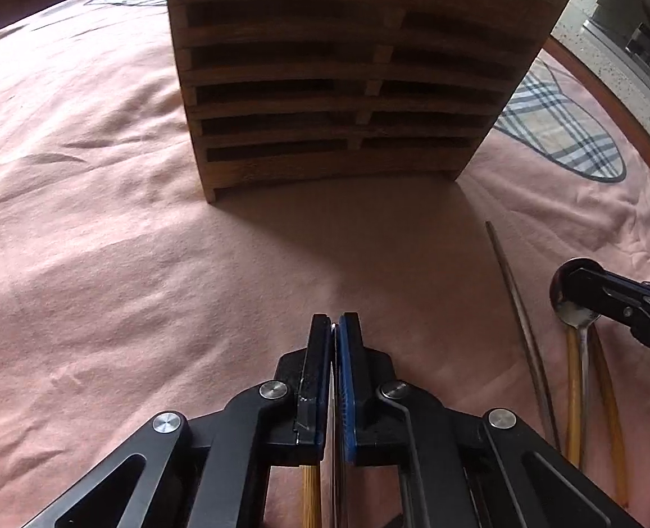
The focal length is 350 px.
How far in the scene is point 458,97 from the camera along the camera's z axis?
0.426ft

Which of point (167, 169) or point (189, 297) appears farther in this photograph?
point (167, 169)

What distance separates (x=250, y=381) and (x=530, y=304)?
0.451ft

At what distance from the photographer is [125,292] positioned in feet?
0.416

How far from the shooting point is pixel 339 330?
4.64 inches

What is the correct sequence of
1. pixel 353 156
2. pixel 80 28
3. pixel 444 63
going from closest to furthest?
pixel 444 63 → pixel 353 156 → pixel 80 28

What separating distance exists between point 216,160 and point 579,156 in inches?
10.81

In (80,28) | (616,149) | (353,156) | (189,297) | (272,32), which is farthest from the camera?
(616,149)

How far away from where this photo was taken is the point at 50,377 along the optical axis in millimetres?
103

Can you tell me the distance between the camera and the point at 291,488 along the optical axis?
0.348 feet

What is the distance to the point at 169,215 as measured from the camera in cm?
14.7

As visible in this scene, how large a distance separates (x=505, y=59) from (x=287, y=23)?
0.301 feet

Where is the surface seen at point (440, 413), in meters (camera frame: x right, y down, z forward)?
(0.027, 0.035, 0.073)

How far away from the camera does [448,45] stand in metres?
0.103

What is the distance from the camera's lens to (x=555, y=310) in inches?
6.03

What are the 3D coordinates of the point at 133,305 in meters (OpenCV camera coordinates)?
(-0.078, 0.018, 0.125)

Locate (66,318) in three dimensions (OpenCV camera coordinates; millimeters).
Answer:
(-109, 26, 116)

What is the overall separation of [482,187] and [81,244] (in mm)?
216

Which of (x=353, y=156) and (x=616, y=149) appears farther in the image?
(x=616, y=149)

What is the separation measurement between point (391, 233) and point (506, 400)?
9.5 cm

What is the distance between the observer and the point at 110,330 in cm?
11.9

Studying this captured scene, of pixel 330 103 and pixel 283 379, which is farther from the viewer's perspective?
pixel 330 103

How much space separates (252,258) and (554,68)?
402 millimetres
